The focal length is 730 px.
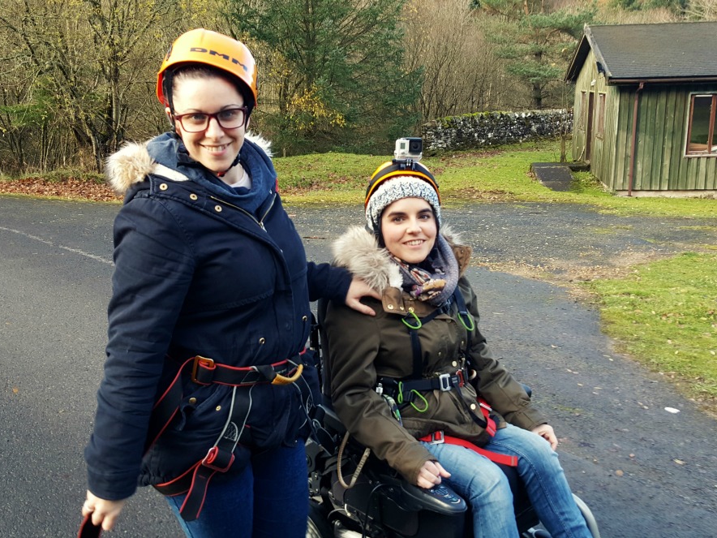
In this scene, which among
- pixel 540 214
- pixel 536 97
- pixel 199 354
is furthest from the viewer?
pixel 536 97

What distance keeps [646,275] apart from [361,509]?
7.00 metres

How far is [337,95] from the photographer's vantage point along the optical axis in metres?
26.0

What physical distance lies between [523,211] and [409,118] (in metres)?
15.3

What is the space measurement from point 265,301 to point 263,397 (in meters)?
0.28

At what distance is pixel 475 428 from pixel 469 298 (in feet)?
1.95

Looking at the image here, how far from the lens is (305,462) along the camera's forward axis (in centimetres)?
238

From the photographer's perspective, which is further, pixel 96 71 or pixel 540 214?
pixel 96 71

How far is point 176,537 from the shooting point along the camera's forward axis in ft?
11.3

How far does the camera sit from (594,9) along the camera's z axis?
4128 cm

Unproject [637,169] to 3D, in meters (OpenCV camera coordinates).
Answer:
(7.12, -2.54, 18.77)

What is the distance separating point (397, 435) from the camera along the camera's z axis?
105 inches

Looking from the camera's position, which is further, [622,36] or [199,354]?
[622,36]

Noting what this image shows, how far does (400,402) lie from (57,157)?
82.3 feet

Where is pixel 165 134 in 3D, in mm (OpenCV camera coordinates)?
(-593, -414, 2249)

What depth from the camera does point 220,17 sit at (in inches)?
938

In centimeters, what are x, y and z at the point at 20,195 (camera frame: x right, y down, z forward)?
(-751, -164, 1623)

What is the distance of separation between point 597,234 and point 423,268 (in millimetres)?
9561

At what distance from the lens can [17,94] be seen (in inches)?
905

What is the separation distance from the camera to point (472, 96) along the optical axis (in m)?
37.3

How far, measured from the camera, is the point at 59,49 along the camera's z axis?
19.4 meters

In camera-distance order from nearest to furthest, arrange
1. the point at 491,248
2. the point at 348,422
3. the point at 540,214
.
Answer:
the point at 348,422
the point at 491,248
the point at 540,214

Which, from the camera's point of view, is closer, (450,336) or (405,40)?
(450,336)
